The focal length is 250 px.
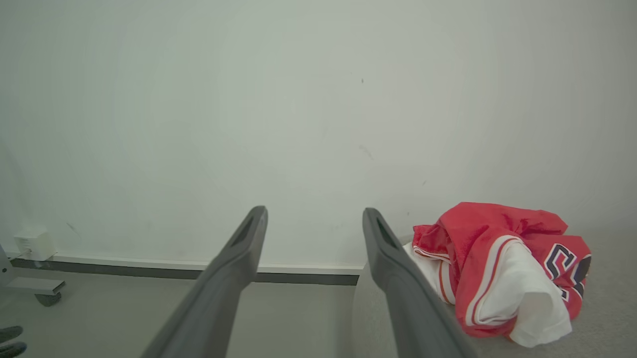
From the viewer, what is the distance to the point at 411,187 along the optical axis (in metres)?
0.644

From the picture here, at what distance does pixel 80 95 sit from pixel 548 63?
1.115 meters

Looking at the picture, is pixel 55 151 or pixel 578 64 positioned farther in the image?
pixel 55 151

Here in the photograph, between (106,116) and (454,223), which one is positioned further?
(106,116)

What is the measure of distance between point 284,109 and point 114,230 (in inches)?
25.71

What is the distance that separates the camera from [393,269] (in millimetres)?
77

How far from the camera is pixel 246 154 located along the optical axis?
0.628m

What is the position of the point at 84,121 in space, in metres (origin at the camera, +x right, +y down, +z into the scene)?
(-0.607, -0.203, 0.607)

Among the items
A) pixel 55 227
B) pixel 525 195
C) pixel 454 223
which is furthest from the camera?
pixel 55 227

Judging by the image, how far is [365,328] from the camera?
0.370 m

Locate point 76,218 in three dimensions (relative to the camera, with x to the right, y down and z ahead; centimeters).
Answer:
(-75.0, 6.2, 72.6)

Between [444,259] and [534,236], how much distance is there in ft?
0.352

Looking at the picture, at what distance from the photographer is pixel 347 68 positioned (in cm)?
53.9

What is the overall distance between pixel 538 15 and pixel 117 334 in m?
1.243

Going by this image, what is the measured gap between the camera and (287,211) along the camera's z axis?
0.687 meters

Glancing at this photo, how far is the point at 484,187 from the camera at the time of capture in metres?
0.634

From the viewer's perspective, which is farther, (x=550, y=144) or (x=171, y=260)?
(x=171, y=260)

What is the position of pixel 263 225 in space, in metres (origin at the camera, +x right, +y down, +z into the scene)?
(-0.022, 0.011, 0.100)

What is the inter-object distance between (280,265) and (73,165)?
2.153ft

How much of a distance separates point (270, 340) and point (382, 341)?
40.1cm

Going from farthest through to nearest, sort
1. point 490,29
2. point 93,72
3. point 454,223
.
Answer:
point 93,72
point 490,29
point 454,223

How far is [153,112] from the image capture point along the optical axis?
595 mm

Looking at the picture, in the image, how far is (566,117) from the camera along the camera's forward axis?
552 millimetres
